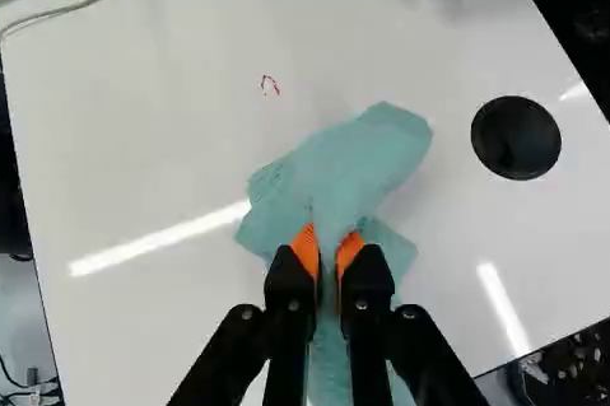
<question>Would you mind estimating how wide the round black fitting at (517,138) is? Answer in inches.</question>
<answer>3.6 in.</answer>
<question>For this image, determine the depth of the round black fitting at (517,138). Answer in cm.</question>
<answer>30.8 cm.</answer>
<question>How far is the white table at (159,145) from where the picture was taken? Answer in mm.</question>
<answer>317 mm.</answer>
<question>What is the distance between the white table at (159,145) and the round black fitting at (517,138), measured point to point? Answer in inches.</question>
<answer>14.5 in.</answer>
